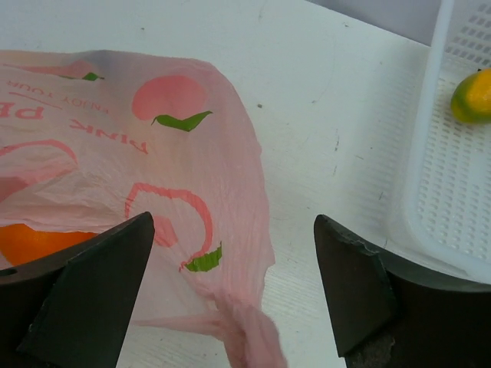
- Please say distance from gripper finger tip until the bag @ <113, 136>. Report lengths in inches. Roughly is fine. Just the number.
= 5
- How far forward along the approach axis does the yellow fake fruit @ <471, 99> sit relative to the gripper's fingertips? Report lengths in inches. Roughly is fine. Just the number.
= 9
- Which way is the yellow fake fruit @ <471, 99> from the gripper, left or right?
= right
